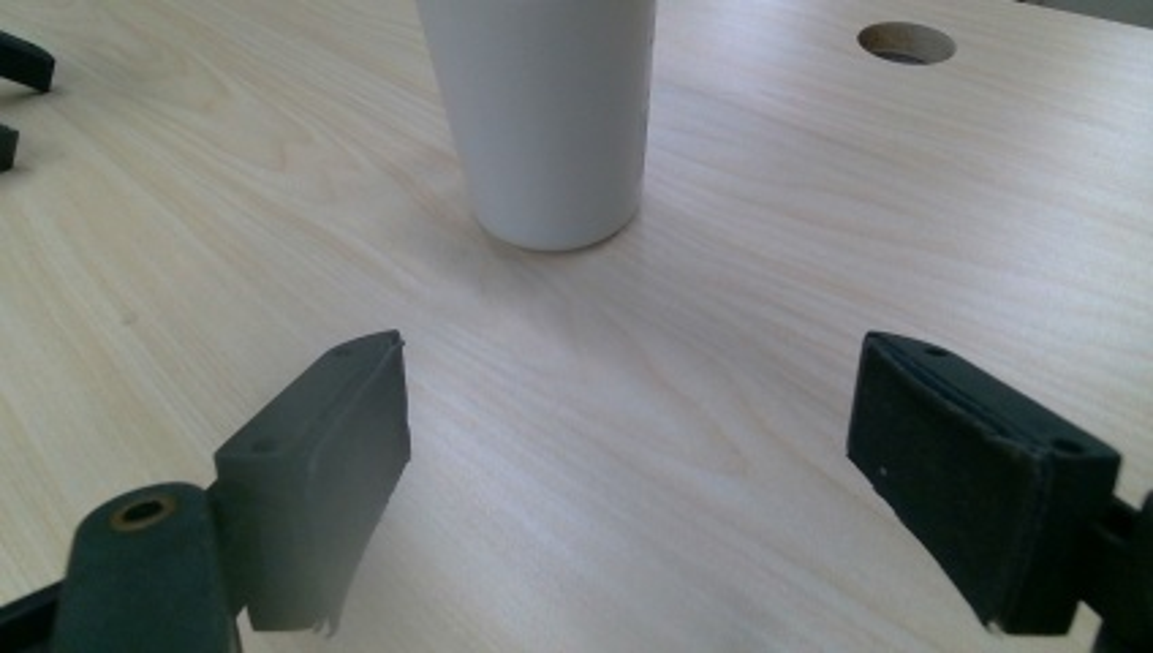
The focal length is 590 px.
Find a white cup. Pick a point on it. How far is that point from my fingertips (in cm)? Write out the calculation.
Where the fingertips would meet: pixel (622, 360), depth ≈ 11.2 cm
White cup: pixel (542, 61), depth ≈ 16.2 cm
Ahead = object depth − fingertip depth = 16.2 − 11.2 = 5.0 cm
Right of the fingertips ≈ -1.8 cm
Down from the fingertips ≈ -7.9 cm
Straight-line distance = √(ahead² + right² + down²) = √(5.0² + (-1.8)² + (-7.9)²) = 9.5 cm
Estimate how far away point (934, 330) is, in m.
0.196
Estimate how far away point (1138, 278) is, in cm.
20.6
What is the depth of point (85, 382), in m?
0.200
